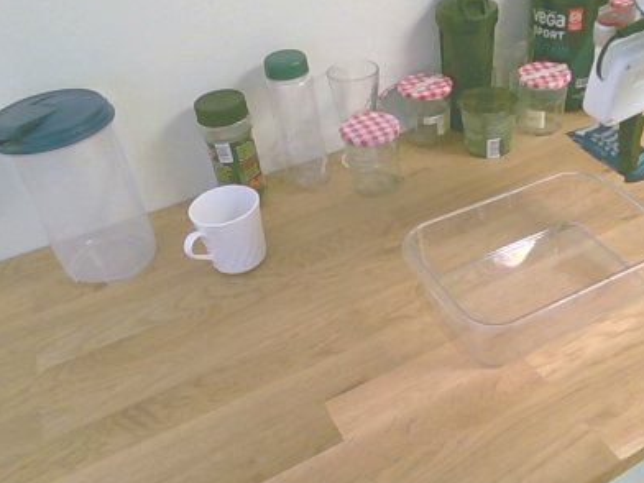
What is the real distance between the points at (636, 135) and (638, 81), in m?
0.080
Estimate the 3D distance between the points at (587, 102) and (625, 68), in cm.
5.3
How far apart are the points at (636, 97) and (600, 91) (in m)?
0.043
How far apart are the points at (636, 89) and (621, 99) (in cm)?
2.0
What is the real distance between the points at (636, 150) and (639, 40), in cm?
13.6
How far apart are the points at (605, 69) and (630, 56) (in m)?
0.025
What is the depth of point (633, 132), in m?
0.699
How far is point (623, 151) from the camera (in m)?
0.732
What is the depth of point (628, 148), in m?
0.721
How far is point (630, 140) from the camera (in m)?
0.711
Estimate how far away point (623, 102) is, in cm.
63.6
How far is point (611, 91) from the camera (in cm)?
61.8
